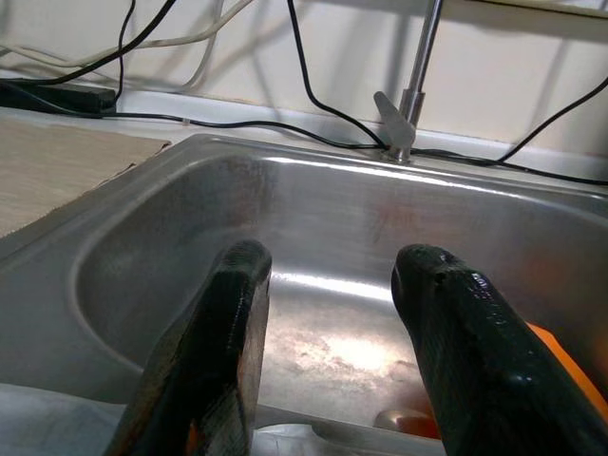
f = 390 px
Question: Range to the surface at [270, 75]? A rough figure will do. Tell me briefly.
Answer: Roughly 52 cm.

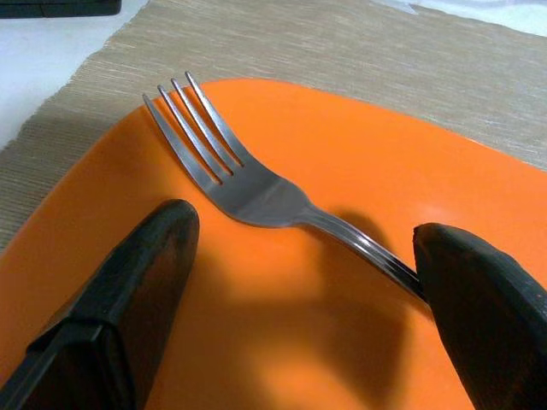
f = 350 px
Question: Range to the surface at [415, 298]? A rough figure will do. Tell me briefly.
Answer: Roughly 10 cm.

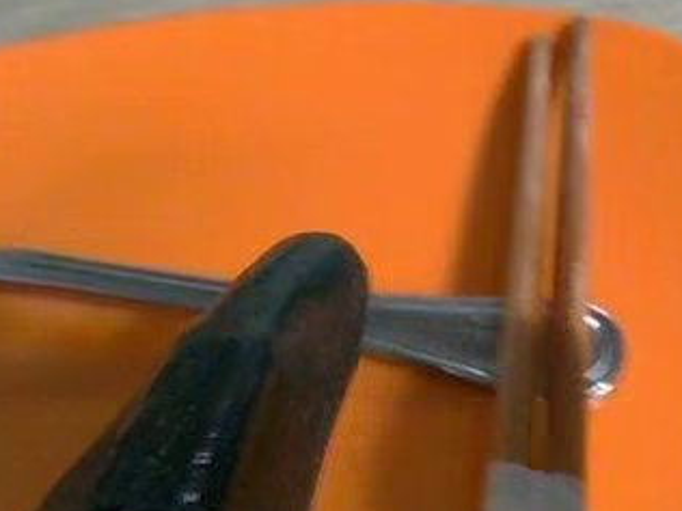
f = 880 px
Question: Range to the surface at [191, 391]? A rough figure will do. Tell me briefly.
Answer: Roughly 7 cm.

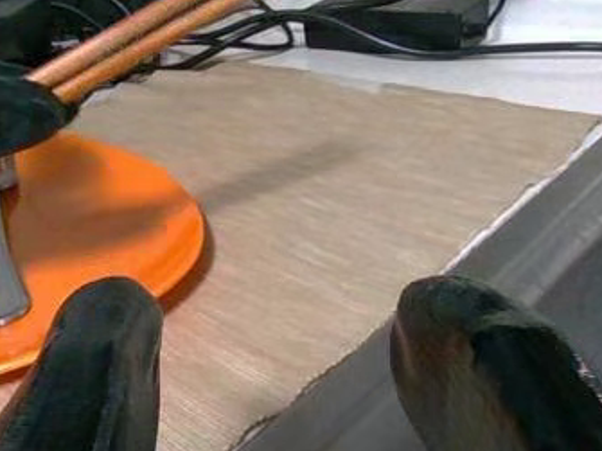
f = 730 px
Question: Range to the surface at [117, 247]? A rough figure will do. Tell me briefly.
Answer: Roughly 32 cm.

